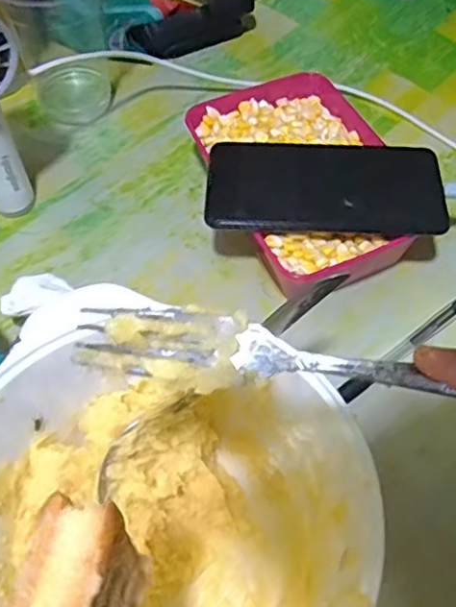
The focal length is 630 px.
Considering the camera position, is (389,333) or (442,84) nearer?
(389,333)

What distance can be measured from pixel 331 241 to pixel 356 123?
11.4 centimetres

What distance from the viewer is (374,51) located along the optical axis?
571 mm

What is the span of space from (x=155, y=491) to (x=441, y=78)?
0.448m

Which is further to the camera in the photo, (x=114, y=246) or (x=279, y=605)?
(x=114, y=246)

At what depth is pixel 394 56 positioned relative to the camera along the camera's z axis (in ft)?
1.870

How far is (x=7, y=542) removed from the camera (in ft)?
1.039

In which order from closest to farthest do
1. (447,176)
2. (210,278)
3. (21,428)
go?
1. (21,428)
2. (210,278)
3. (447,176)

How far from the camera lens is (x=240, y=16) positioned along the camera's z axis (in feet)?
1.909

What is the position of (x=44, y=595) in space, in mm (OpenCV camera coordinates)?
(-42, 67, 155)

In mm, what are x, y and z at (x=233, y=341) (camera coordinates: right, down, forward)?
(2, 12, 204)

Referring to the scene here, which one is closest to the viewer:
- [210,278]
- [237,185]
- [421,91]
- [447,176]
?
[237,185]

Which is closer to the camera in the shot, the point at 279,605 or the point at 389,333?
the point at 279,605

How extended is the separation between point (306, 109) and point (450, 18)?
256mm

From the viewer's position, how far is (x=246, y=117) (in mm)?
461

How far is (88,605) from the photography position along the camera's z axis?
15.4 cm

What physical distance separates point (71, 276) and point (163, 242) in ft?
0.222

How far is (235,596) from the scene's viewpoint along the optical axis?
333mm

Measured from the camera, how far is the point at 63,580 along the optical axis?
0.157 metres

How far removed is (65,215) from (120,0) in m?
0.258

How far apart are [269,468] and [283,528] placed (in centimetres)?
3.1

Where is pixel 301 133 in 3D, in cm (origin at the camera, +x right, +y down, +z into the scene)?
(5.4, -12.5, 45.1)

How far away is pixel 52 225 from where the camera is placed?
1.550ft
